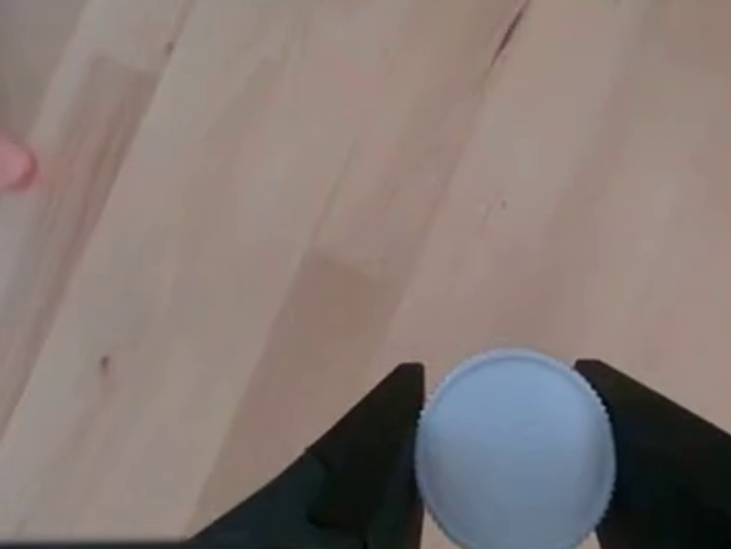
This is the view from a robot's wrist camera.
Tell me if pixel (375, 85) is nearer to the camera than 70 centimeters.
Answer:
yep
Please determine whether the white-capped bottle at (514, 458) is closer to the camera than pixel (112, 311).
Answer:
yep
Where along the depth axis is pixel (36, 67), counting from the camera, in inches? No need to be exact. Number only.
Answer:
13
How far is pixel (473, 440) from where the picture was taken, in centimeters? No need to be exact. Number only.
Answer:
9
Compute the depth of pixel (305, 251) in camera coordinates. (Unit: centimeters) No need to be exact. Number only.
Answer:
30
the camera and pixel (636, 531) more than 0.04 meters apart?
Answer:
yep
